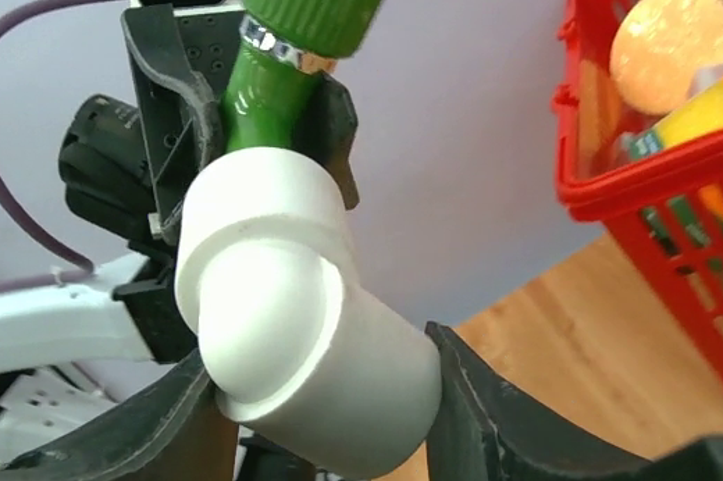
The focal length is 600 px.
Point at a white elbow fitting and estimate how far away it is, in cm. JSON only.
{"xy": [323, 367], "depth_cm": 10.6}
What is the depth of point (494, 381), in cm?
10.2
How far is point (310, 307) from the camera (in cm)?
10.9
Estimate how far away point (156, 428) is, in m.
0.084
